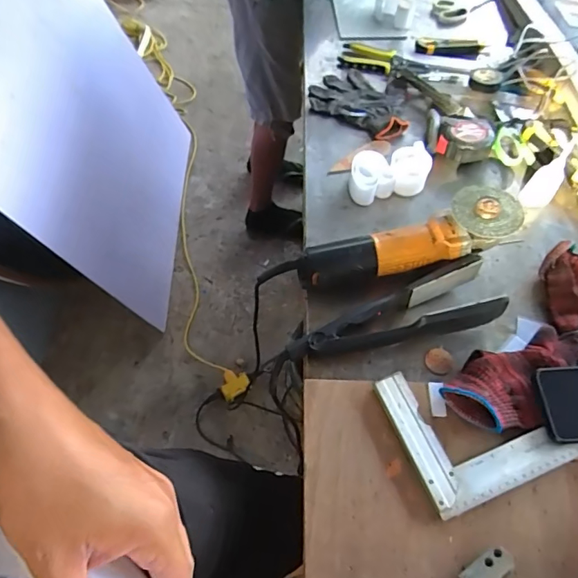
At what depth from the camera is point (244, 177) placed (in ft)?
5.601

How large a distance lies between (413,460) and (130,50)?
4.917 ft

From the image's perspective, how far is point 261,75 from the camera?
119.9 cm

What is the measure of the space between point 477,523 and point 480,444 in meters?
0.077

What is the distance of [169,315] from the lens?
142.1 cm

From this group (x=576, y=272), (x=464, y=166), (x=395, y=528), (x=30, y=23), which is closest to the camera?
(x=395, y=528)

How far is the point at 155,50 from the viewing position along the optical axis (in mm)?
2027

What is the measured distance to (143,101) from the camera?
1540 millimetres

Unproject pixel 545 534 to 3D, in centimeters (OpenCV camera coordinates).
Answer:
(25.4, 24.4, 45.5)

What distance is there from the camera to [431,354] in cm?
56.7

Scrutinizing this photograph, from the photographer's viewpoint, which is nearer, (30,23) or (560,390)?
(560,390)

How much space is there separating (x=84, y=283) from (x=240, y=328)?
459 mm

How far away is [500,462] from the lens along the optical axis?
18.86 inches

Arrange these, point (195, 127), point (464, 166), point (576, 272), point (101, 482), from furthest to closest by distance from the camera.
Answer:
point (195, 127)
point (464, 166)
point (576, 272)
point (101, 482)

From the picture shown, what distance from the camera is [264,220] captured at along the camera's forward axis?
5.160ft

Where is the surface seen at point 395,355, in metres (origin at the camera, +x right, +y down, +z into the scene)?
(0.136, 0.084, 0.583)

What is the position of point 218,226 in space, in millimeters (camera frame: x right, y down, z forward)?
(-255, -225, 1647)

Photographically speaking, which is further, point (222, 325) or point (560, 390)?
point (222, 325)

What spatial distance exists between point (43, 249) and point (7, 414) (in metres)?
0.878

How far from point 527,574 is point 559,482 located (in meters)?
0.100

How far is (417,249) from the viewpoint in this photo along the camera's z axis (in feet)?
1.951

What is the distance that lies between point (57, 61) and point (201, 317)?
809mm

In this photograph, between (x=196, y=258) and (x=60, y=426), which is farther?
(x=196, y=258)
